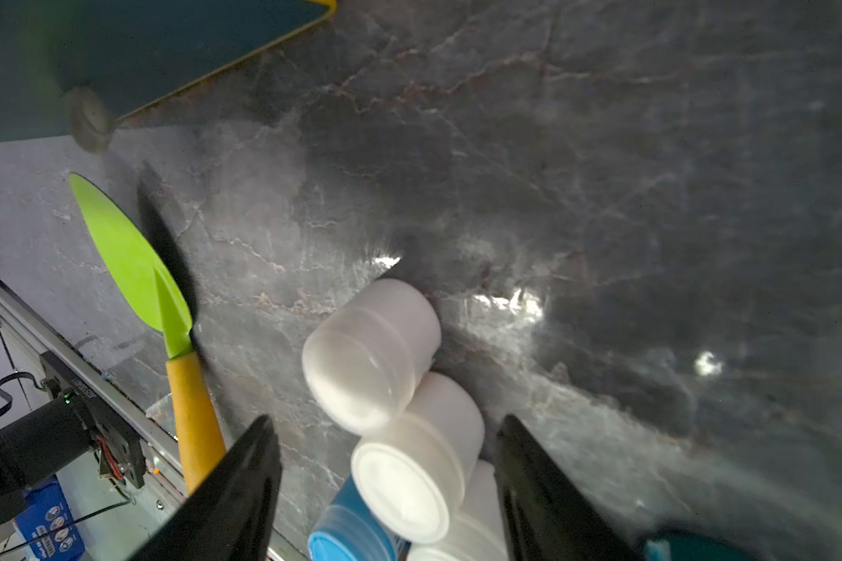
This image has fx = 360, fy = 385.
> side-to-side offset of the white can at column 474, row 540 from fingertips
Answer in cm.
right by 2.7 cm
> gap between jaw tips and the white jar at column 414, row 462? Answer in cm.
1.2 cm
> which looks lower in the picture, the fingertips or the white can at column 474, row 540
the white can at column 474, row 540
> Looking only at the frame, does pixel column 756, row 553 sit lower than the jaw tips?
yes
